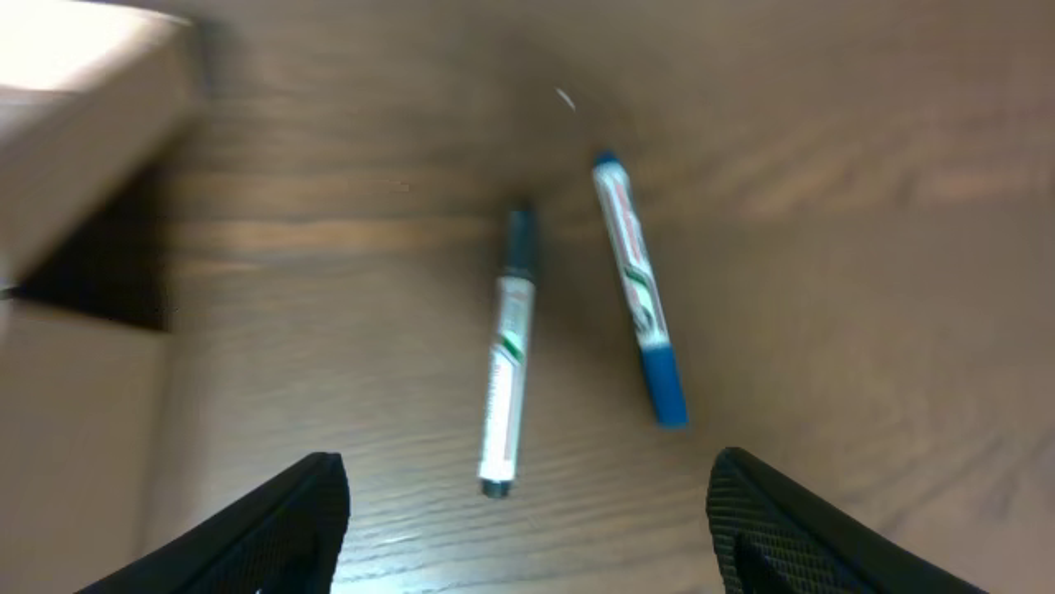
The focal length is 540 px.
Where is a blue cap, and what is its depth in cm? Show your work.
Pixel: (656, 357)
Opposite edges: (655, 349), (674, 428)
Size in pixels = √((674 - 655)² + (428 - 349)²) = 81 px
True size ≈ 3.9 cm
Distance from the camera = focal length · true size / size in pixels = 540 · 3.9 / 81 = 26.0 cm
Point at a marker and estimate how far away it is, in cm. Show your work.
Pixel: (610, 174)
Opposite edges: (604, 152), (674, 425)
Size in pixels = √((674 - 604)² + (425 - 152)²) = 282 px
True size ≈ 14.3 cm
Distance from the camera = focal length · true size / size in pixels = 540 · 14.3 / 282 = 27.4 cm
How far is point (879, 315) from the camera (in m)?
0.30
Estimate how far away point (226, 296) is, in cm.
24.9
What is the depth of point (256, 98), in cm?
26.7
